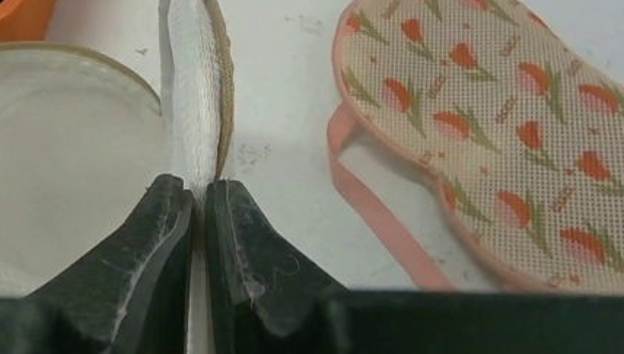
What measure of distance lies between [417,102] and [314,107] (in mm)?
90

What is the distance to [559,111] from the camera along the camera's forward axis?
0.489 metres

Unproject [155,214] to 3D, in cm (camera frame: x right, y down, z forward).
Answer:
(-2.8, 0.7, 11.1)

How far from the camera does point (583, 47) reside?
1.856 ft

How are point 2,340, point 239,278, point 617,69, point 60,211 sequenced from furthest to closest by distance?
point 617,69 → point 60,211 → point 239,278 → point 2,340

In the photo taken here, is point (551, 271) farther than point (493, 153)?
No

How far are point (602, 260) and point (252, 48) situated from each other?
1.046 feet

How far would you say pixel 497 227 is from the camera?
46.7cm

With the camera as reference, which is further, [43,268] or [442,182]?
[442,182]

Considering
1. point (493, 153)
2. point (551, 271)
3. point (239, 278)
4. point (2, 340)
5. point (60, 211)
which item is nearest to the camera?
point (2, 340)

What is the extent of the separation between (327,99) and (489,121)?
0.132m

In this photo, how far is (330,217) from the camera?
1.676 ft

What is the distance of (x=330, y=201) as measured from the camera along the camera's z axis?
51.6cm

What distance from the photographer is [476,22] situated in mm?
522

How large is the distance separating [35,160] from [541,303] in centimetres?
29.4

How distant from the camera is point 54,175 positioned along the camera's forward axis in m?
0.292

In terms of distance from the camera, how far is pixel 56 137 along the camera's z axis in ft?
0.955

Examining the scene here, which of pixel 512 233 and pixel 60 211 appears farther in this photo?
pixel 512 233

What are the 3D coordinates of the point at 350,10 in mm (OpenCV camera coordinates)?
(32, -140, 533)

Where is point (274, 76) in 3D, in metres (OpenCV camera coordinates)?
(-0.034, -0.090, 0.561)

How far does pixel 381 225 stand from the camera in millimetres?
504

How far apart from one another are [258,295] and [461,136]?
438 mm
